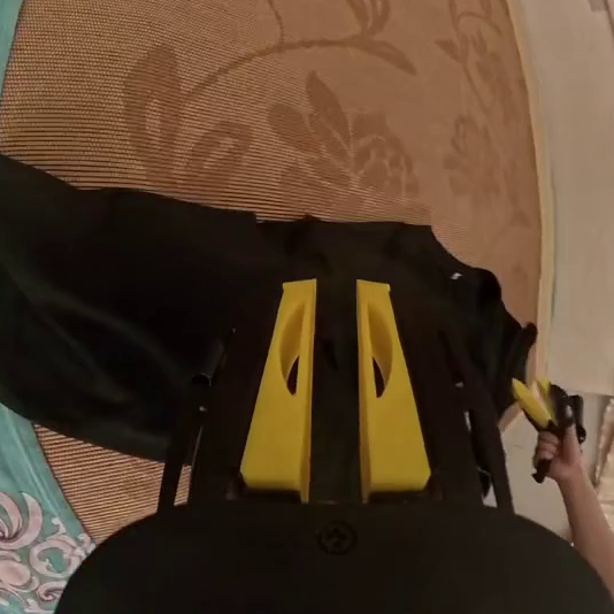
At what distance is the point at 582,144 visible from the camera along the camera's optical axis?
22.00 inches

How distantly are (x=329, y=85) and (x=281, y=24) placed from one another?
6.5 centimetres

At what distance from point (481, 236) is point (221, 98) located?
38.2cm

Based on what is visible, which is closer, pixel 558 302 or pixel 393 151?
pixel 393 151

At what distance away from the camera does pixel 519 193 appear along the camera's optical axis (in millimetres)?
500

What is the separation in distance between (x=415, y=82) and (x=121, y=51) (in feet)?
0.973

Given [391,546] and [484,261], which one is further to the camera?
[484,261]

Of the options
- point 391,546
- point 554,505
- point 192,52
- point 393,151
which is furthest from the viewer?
point 554,505

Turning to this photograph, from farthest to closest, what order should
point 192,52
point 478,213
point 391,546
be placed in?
point 478,213 > point 192,52 > point 391,546

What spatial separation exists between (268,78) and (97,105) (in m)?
0.120

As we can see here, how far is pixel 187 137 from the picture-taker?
175 millimetres

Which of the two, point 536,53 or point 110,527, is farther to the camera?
point 536,53

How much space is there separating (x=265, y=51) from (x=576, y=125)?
0.851 meters

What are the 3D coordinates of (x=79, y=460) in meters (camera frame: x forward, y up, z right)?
(0.154, -0.091, -0.136)

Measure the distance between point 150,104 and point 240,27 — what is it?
93mm

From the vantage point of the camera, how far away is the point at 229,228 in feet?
0.640

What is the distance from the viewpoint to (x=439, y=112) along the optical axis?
32.2 cm

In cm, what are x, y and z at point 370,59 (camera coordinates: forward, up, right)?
(25.0, 23.8, 5.5)

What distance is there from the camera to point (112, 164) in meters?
0.152

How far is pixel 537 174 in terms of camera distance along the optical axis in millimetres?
569

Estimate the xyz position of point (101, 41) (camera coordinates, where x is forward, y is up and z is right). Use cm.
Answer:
(12.8, 14.9, -12.7)

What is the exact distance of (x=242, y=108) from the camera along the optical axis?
0.191 metres

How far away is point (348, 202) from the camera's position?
0.257m
